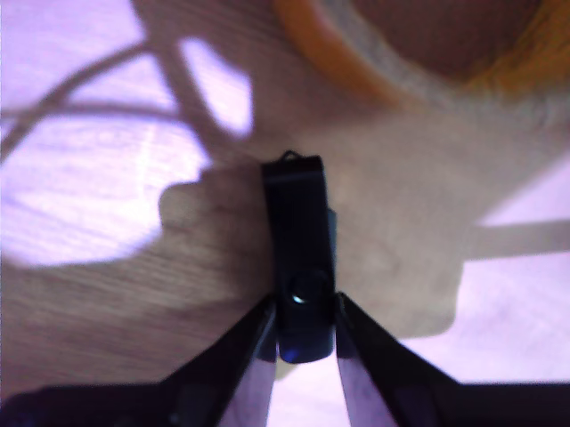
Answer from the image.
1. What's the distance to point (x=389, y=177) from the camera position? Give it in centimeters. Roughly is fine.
Point (x=389, y=177) sits about 13 centimetres away.
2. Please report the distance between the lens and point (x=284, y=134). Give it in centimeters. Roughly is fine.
It's about 12 centimetres away.
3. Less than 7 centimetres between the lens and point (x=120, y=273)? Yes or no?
no
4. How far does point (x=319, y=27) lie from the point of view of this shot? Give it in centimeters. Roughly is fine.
It's roughly 11 centimetres from the lens.
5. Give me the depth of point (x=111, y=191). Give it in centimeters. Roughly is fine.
12 centimetres from the camera.
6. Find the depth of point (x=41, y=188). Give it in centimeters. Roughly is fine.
Maybe 12 centimetres.
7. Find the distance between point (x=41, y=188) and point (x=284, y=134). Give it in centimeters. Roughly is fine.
It's about 7 centimetres.
